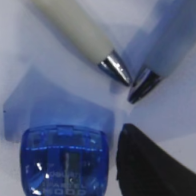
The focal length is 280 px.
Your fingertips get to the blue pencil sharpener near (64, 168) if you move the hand 0.1 inches right, 0.3 inches down and 0.5 inches back.
